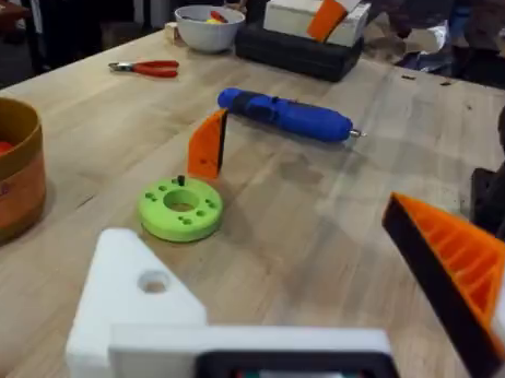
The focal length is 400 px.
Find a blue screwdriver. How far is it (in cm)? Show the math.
Position in the image: (312, 121)
Endpoints: (218, 95), (362, 135)
Span in the image = √((362 - 218)² + (135 - 95)²) = 149 px
True span ≈ 22.9 cm
Depth = focal length × true span / span in the image = 400 × 22.9 / 149 = 61.5 cm
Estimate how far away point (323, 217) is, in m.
0.447
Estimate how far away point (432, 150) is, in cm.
58.6
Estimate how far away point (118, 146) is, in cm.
54.1
